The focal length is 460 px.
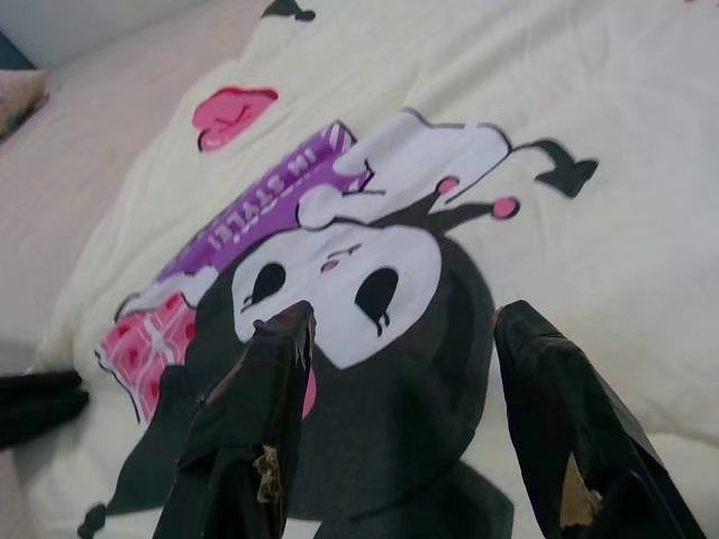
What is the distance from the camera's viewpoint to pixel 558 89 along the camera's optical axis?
0.201 meters

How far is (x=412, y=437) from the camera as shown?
0.474 ft

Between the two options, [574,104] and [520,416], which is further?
[574,104]

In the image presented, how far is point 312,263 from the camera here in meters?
0.213

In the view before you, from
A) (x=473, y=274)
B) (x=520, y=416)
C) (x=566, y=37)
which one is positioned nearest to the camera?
(x=520, y=416)

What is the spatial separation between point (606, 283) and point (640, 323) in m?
0.016

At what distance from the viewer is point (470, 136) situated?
0.210 meters

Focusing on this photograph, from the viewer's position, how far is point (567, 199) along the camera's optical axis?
165 millimetres

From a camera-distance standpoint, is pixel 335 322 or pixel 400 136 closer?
pixel 335 322

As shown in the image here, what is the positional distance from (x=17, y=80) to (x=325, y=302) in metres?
1.110

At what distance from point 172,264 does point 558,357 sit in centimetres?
24.5

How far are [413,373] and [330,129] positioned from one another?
15.8cm

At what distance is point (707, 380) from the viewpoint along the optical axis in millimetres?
113

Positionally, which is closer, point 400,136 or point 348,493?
point 348,493

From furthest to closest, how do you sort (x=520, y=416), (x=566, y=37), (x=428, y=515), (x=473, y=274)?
(x=566, y=37)
(x=473, y=274)
(x=428, y=515)
(x=520, y=416)

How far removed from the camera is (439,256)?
0.176 metres

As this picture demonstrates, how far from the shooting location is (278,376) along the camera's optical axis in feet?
0.240

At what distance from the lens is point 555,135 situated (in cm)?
18.6

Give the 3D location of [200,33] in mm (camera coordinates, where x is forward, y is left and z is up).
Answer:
(823, 286, 421)

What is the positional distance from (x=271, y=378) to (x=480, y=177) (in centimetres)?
14.7

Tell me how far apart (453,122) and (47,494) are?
0.282 m

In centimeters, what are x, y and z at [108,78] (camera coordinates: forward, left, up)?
(90.6, 49.9, 37.3)

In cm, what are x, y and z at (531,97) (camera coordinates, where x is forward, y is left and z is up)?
(20.5, -7.9, 7.6)
